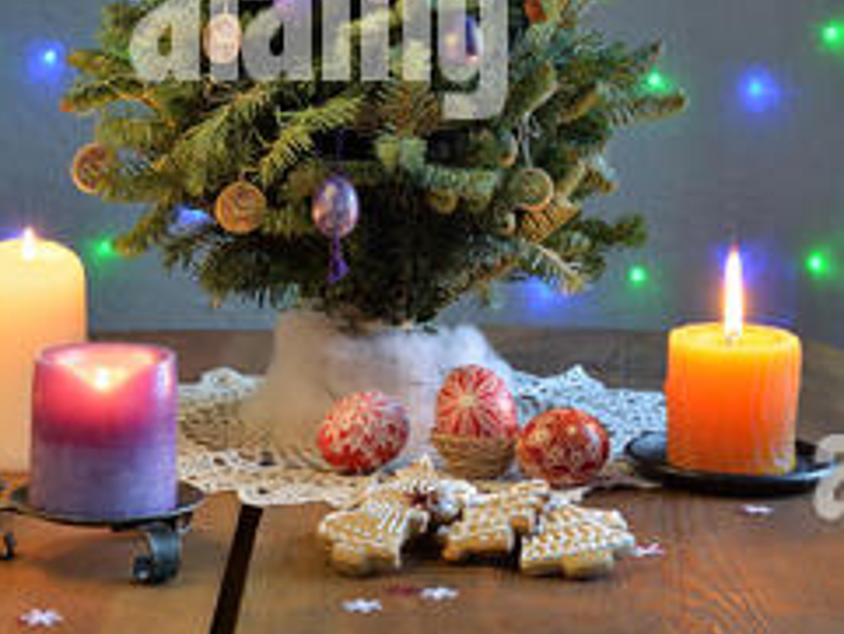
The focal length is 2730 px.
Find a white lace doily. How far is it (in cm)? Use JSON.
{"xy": [313, 478], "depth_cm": 146.8}
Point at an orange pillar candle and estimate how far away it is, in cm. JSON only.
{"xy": [733, 390], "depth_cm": 143.7}
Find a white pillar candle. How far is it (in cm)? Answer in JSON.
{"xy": [15, 338], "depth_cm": 149.6}
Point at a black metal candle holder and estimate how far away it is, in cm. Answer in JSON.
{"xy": [148, 530], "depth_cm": 130.0}
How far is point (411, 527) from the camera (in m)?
1.336
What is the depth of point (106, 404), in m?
1.312
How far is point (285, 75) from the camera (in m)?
1.547
